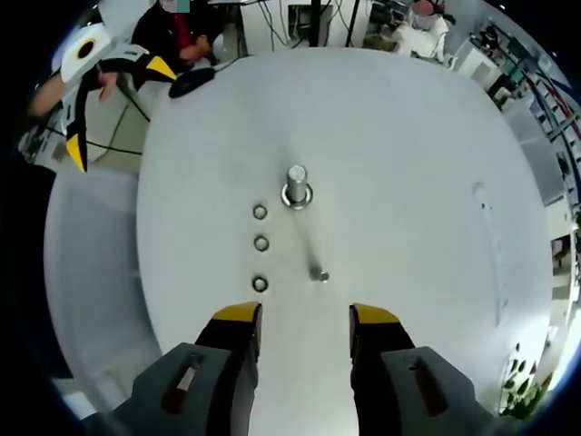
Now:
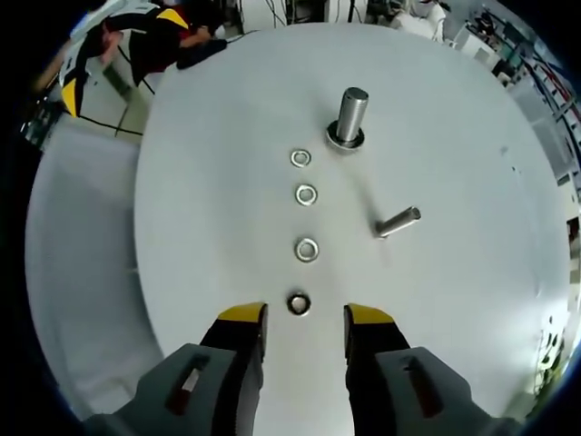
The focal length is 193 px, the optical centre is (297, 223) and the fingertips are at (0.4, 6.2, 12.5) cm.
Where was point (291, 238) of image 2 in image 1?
[249, 275]
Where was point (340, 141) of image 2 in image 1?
[292, 201]
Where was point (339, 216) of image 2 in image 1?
[286, 262]
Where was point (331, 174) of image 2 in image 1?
[283, 227]
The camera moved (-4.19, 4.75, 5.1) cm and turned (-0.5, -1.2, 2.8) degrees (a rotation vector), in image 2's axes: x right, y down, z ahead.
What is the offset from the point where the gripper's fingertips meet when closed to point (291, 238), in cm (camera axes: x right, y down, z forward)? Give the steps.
Same point in image 1: (249, 275)
Lens distortion: too large to triangulate
Estimated depth ≈ 15.8 cm
Right of the camera = (x - centre x) × depth / focal length = (291 - 297) × 15.8 / 193 = -0.5 cm
Down from the camera = (y - centre y) × depth / focal length = (238 - 223) × 15.8 / 193 = 1.2 cm
From the fingertips = (right, down, depth) - fingertips = (-0.5, 1.2, 15.8) - (0.4, 6.2, 12.5) = (-0.9, -5.0, 3.3) cm
Would closing now pinch that exact spot? no
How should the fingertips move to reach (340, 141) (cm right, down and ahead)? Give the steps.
Same point in image 1: (292, 201)
Lens distortion: too large to triangulate
Estimated depth ≈ 15.7 cm
Right of the camera ≈ 3.8 cm
Down from the camera ≈ -7.2 cm
From the fingertips = (right, down, depth) - fingertips = (3.8, -7.2, 15.7) - (0.4, 6.2, 12.5) = (3.4, -13.4, 3.2) cm
Would closing now pinch that exact spot? no
